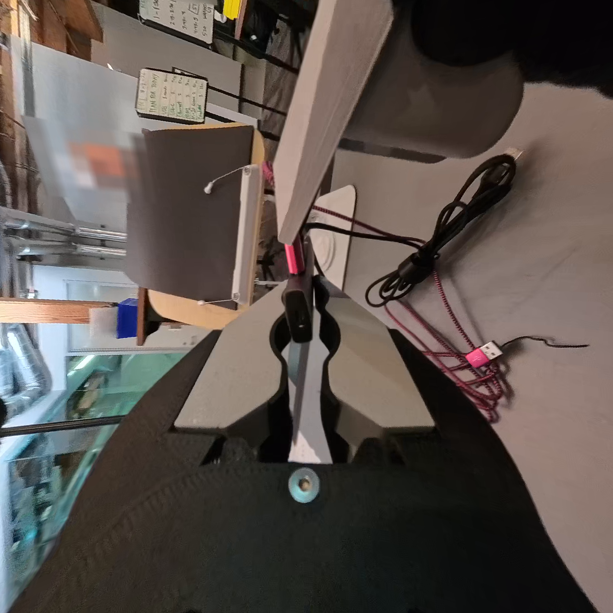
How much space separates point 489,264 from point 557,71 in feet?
0.62

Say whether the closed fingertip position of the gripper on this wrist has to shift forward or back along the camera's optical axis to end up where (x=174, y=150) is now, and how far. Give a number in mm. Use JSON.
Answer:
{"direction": "forward", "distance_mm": 296}

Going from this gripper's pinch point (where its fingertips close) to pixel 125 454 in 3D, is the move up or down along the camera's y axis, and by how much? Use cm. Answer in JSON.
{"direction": "down", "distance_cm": 4.9}

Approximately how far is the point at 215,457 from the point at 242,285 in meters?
0.37

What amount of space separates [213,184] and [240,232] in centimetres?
10.7

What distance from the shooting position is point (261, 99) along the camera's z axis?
456.7cm

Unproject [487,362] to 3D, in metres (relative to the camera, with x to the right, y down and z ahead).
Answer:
(0.150, 0.046, 0.213)

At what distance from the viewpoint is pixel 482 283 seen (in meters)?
0.24

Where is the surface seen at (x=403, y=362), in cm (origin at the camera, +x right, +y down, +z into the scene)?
(3.0, 1.8, 8.1)

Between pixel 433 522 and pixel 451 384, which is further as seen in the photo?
pixel 451 384

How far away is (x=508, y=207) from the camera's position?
0.22m

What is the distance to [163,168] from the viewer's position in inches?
18.34

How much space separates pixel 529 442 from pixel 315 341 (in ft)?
1.24

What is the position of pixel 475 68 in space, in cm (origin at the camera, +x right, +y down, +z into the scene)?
(4.2, -6.0, 6.4)

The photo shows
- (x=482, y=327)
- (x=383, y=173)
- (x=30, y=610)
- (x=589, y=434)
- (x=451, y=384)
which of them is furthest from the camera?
(x=383, y=173)

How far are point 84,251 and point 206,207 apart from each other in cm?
431.1

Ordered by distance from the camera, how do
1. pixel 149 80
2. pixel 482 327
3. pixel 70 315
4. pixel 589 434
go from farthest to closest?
pixel 70 315 > pixel 149 80 > pixel 482 327 > pixel 589 434

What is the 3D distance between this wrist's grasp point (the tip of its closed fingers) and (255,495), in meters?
0.12

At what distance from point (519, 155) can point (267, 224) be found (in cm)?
372.0

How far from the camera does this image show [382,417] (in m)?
0.07

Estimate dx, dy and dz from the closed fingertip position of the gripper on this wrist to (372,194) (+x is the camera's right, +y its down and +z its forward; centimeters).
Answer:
(10.0, -15.5, 24.1)

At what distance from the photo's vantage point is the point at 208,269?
17.68 inches

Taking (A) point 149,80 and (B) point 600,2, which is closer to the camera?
(B) point 600,2

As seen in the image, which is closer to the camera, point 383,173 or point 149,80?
point 383,173

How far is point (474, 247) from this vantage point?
24.4cm

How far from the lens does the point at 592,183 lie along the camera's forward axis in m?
0.17

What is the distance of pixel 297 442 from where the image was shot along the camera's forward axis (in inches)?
23.80
